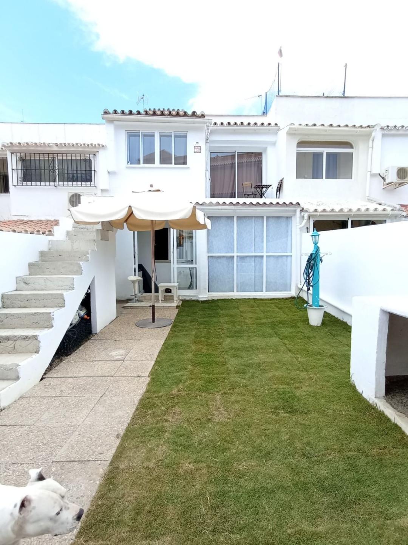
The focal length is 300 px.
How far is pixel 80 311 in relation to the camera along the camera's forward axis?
6961 mm

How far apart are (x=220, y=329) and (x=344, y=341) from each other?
2.77 metres

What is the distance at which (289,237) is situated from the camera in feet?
37.0

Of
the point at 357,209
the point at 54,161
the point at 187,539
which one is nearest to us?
the point at 187,539

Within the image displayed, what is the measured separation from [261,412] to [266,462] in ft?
2.95

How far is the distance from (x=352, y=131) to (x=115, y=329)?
12813mm

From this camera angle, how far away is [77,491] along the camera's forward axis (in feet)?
8.39

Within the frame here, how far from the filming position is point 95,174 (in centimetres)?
1279

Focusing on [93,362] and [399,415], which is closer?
[399,415]

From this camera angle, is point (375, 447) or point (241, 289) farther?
point (241, 289)

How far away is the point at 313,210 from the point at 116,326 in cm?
754

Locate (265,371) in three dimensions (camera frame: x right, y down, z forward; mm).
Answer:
(1021, 1627, 5008)

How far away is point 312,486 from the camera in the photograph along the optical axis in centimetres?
258

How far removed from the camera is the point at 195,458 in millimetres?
2941

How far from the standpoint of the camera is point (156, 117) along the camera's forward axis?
38.4 ft

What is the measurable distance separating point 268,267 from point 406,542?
31.1 ft

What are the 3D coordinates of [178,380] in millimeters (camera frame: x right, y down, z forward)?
(-388, 1662, 4684)

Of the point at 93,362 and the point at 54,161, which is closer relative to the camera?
the point at 93,362

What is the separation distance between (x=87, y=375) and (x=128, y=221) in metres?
5.52

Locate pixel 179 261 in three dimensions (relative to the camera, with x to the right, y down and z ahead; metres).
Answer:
(-0.94, -0.42, 11.49)

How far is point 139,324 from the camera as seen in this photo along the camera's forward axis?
8047 mm

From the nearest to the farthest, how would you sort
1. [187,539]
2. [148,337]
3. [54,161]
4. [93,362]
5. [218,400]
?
[187,539] → [218,400] → [93,362] → [148,337] → [54,161]

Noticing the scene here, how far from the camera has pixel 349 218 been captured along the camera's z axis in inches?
432
